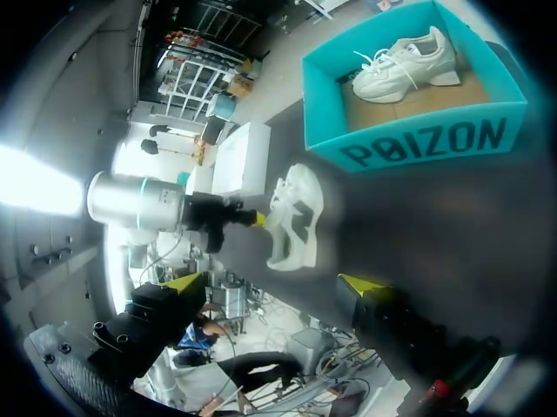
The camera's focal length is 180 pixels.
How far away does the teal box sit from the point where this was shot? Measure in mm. 235
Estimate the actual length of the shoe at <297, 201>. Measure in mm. 283
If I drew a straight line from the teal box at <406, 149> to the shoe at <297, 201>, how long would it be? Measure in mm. 288
